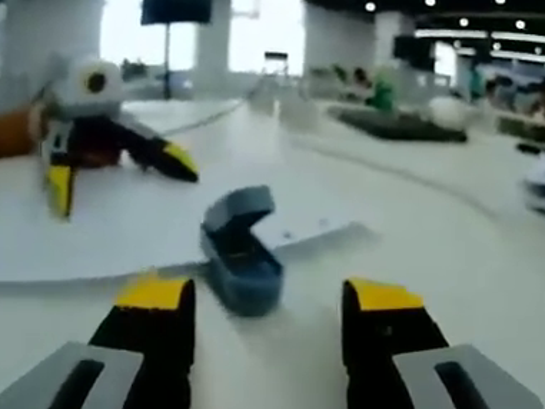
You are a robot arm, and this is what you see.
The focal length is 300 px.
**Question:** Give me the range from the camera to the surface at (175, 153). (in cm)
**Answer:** 29.4 cm.

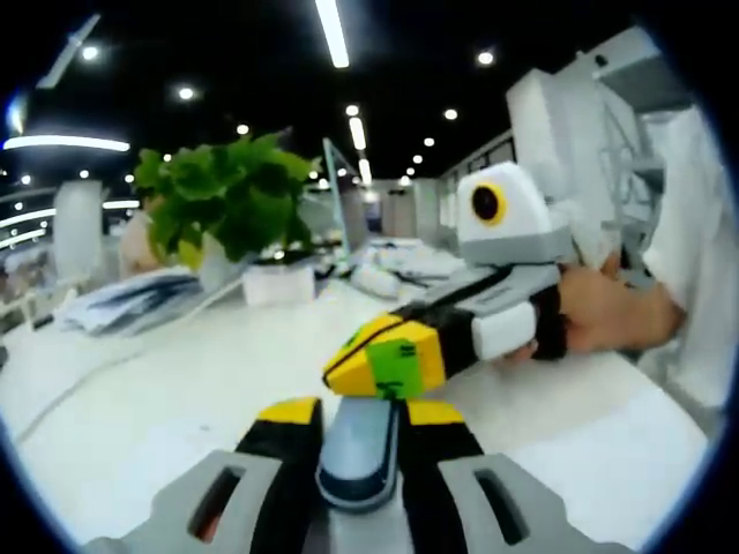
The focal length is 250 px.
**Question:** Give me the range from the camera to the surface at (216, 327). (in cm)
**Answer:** 24.2 cm.

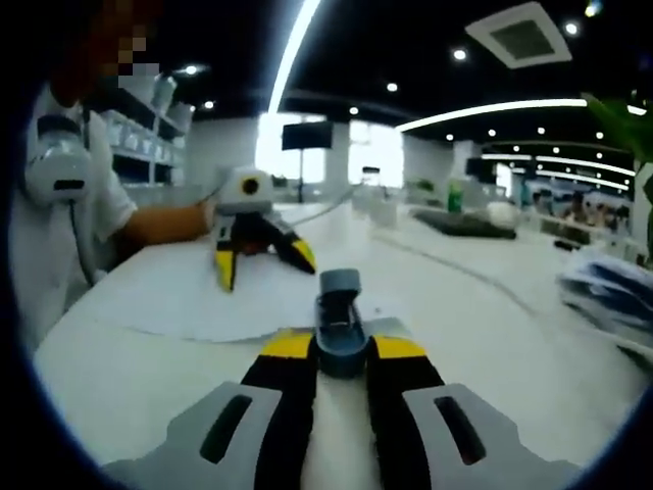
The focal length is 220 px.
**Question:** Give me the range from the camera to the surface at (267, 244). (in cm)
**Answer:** 31.1 cm.

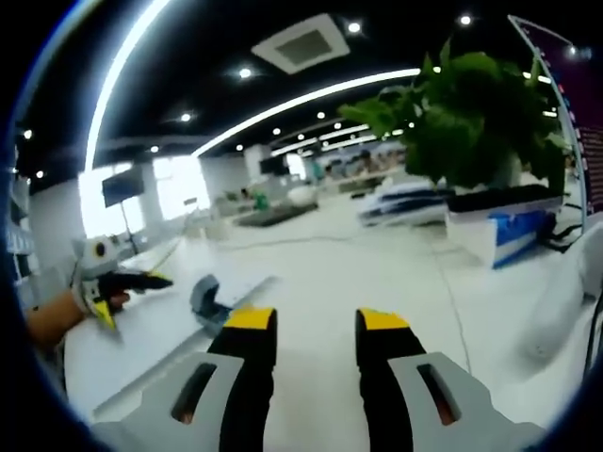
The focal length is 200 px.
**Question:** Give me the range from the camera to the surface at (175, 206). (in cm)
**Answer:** 393.0 cm.

